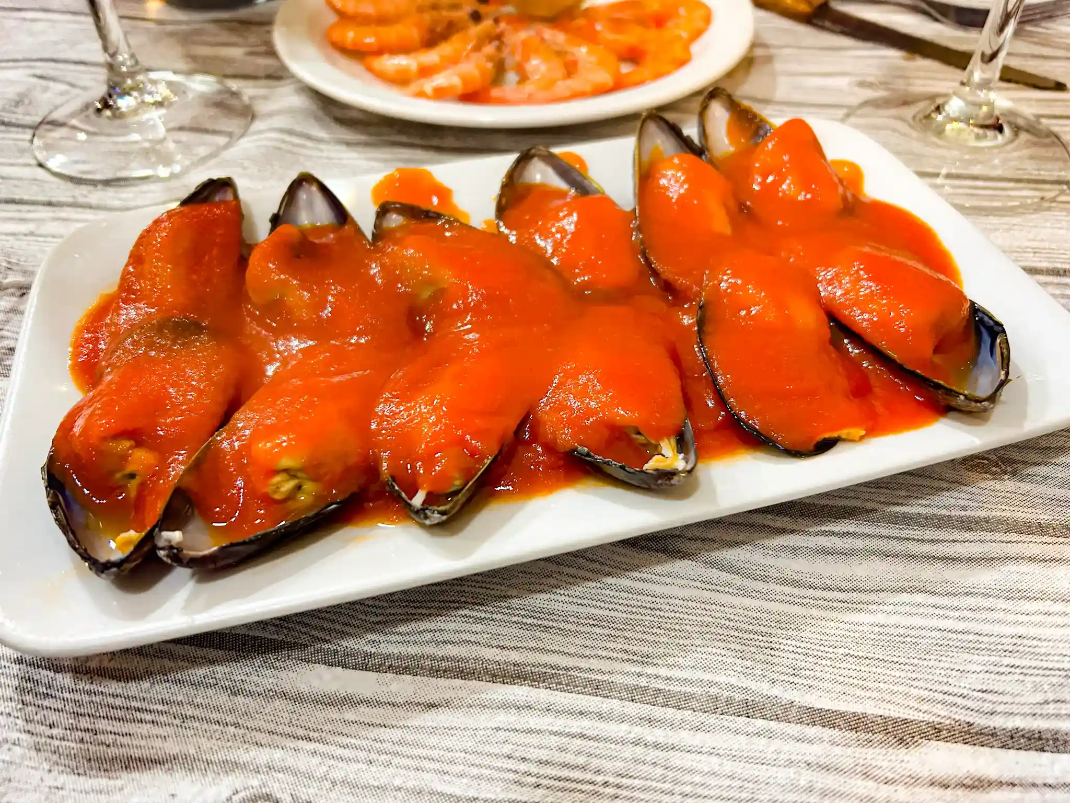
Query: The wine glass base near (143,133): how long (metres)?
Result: 0.082 m
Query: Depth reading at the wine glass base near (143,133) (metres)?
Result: 0.370 m
